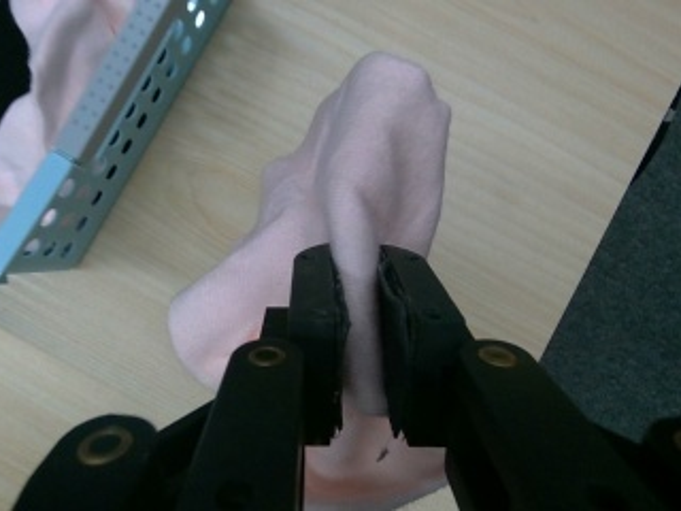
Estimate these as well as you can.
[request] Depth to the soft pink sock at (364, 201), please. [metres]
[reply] 0.106
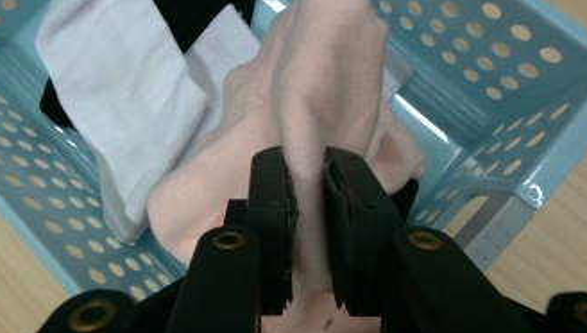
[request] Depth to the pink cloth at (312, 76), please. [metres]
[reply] 0.107
